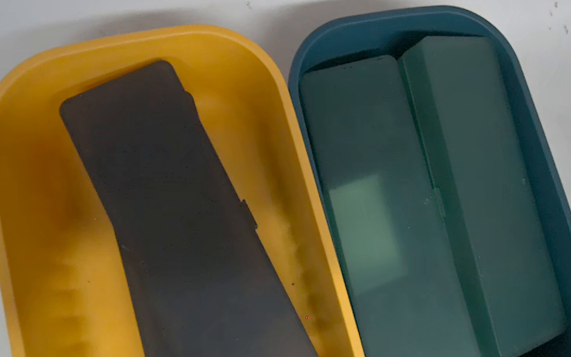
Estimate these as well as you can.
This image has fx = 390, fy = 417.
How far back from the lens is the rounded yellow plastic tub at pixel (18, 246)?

20.7 centimeters.

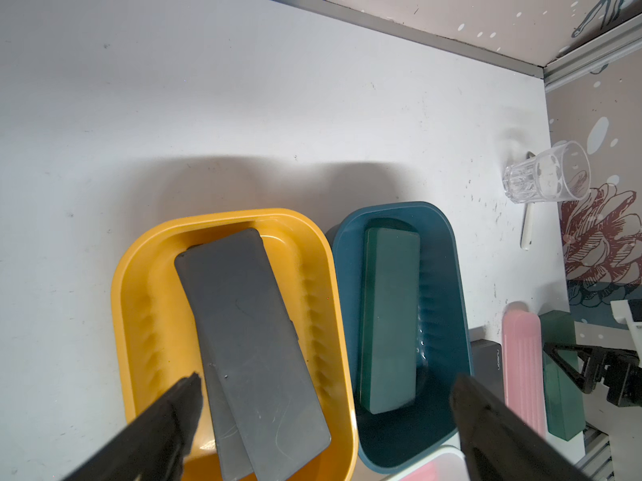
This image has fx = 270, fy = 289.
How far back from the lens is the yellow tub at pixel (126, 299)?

19.1 centimeters.

